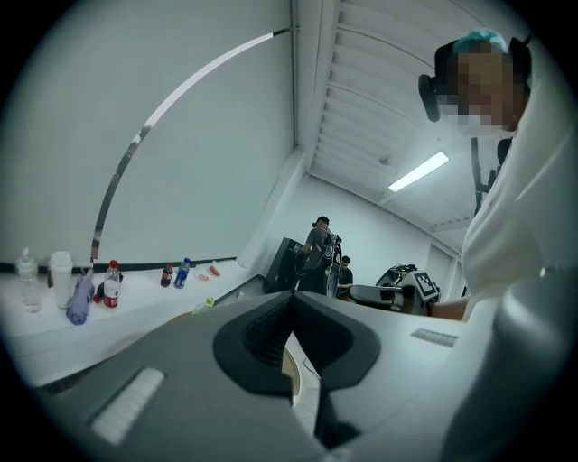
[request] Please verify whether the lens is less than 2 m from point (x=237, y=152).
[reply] Yes.
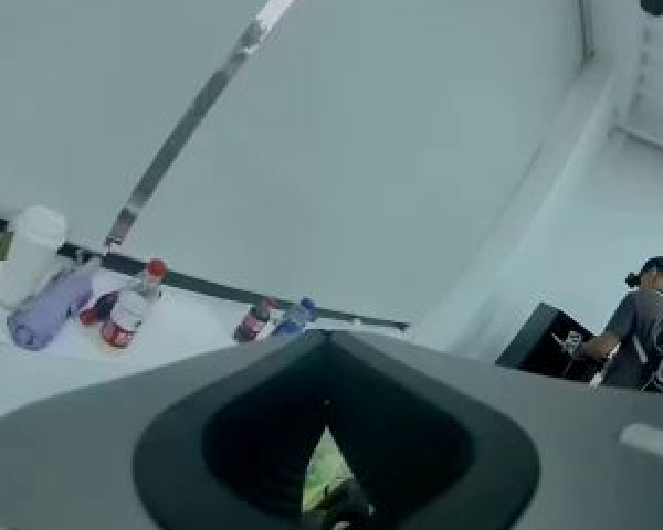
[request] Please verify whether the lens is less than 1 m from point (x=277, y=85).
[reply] Yes.
